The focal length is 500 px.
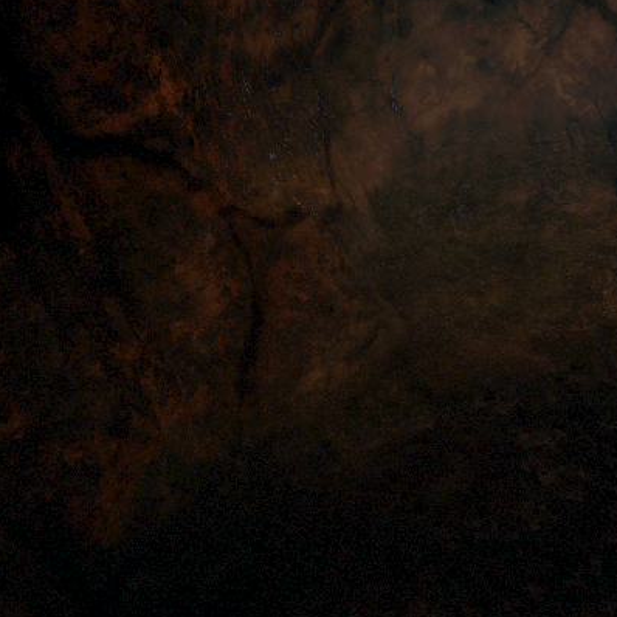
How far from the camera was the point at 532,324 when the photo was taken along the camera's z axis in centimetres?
362

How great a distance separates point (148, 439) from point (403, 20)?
605cm

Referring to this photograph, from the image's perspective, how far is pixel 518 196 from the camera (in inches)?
208

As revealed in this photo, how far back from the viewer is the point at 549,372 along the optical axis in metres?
3.16

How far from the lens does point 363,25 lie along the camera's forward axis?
528 centimetres

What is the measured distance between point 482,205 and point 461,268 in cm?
115

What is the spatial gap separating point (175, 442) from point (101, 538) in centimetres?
68

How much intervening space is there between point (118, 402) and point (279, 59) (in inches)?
125

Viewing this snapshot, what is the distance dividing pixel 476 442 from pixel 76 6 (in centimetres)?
288

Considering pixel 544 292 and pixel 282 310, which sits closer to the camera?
pixel 282 310

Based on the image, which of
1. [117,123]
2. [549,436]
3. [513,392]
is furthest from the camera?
[513,392]

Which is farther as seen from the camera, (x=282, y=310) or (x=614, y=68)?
(x=614, y=68)

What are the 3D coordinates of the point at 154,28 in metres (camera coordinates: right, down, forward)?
(-0.79, -1.39, 2.68)

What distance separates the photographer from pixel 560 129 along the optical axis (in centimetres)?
668

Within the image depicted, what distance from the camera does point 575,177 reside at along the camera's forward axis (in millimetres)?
5440

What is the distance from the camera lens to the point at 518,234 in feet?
15.6

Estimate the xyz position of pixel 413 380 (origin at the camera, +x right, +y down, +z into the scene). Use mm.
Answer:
(673, 487, 3257)

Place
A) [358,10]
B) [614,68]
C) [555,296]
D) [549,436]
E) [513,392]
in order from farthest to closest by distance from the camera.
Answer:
1. [614,68]
2. [358,10]
3. [555,296]
4. [513,392]
5. [549,436]

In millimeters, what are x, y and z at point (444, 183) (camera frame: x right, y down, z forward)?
(1467, -1319, 5858)

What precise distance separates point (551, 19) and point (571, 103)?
95 cm

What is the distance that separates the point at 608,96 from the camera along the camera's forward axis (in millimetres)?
6643

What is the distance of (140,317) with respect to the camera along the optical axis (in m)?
2.82

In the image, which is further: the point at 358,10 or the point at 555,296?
the point at 358,10
